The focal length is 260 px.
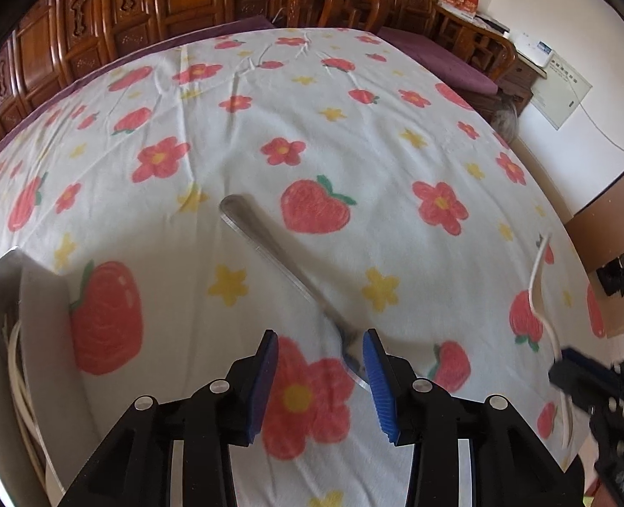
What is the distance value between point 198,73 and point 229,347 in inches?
13.27

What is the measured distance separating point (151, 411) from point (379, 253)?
0.504 feet

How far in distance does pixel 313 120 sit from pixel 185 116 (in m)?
0.131

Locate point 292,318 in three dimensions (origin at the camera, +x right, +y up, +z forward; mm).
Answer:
(-11, -37, 145)

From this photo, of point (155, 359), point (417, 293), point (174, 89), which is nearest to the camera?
point (155, 359)

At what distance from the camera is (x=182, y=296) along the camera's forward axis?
0.143 m

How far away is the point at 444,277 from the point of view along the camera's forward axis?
6.60 inches

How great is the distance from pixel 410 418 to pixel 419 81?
42.8 centimetres

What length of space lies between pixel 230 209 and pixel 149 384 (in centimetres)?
12.5

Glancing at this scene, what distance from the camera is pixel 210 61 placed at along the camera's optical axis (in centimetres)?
28.3

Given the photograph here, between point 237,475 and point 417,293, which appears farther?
point 417,293

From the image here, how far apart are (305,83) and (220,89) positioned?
0.098m

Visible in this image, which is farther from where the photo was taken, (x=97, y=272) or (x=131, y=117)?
(x=131, y=117)

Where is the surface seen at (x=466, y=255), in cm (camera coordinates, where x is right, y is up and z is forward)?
(12.0, 0.0, 17.9)

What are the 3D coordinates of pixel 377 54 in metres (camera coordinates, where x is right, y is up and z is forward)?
(0.109, 0.351, 0.350)

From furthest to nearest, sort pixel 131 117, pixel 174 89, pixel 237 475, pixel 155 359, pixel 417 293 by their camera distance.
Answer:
pixel 174 89 > pixel 131 117 > pixel 417 293 > pixel 155 359 > pixel 237 475

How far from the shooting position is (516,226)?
20.5 centimetres

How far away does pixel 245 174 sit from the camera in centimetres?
18.8

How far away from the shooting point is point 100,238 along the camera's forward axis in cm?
15.2

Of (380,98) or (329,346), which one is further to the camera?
(380,98)

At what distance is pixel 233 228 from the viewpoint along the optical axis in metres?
0.166

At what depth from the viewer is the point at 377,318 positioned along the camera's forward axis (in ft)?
0.493

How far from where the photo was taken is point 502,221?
203mm
